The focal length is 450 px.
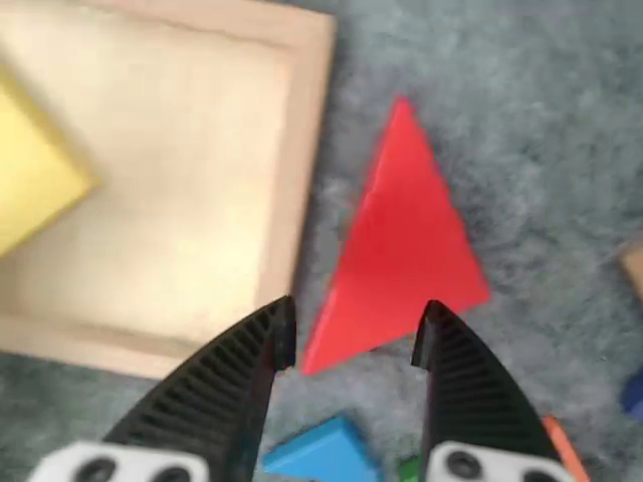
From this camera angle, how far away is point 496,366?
99 millimetres

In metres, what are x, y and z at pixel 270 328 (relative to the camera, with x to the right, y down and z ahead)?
(-0.015, 0.021, 0.109)

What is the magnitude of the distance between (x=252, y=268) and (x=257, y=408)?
0.062 metres

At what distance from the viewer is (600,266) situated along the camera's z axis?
0.486ft

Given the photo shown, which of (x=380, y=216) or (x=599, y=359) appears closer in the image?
(x=380, y=216)

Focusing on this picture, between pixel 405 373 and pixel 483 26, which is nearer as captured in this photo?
pixel 483 26

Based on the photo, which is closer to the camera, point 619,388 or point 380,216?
point 380,216

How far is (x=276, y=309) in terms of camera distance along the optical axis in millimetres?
115

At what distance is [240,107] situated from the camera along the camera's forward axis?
0.443 feet

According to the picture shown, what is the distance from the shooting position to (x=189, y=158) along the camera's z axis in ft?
0.460

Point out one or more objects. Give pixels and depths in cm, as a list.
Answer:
- square wooden tray (306,150): 12.8 cm

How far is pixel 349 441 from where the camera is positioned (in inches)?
6.36

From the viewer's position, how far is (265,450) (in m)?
0.174

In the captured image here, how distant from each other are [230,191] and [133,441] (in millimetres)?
83

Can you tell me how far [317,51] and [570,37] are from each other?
71 millimetres

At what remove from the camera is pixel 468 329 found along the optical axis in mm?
111

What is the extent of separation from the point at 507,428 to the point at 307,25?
10.2cm

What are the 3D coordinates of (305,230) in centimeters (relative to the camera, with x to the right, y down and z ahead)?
(-0.8, -0.4, 14.7)
